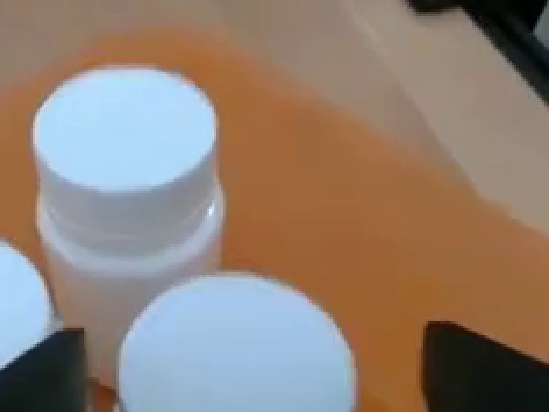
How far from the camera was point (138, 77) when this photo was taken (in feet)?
0.490

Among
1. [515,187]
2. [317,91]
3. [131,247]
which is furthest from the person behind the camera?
[317,91]

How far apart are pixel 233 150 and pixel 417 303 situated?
0.072 metres

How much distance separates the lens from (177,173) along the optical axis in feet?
0.440

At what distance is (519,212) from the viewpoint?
8.97 inches

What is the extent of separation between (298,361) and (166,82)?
6.7cm

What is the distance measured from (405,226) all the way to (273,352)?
0.383 feet

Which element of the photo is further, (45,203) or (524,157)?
(524,157)

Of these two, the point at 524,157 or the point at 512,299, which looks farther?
the point at 524,157

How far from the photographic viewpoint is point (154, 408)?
0.337ft

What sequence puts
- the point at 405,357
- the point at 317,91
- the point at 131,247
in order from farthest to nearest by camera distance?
1. the point at 317,91
2. the point at 405,357
3. the point at 131,247

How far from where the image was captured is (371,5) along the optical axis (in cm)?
29.0

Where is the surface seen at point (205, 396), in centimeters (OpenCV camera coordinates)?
(-1.0, 2.7, 10.4)

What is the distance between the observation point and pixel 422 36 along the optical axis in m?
0.280

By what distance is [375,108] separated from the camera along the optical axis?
9.93 inches

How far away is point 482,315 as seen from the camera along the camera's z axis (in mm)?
202

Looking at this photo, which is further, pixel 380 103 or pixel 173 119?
pixel 380 103

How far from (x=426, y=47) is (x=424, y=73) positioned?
15 mm

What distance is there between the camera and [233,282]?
0.117 metres

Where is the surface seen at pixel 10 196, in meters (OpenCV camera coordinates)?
(-0.077, -0.003, 0.213)

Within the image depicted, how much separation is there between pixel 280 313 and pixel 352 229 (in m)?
0.105

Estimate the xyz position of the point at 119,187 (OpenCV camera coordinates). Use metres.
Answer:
(-0.027, -0.003, 0.131)
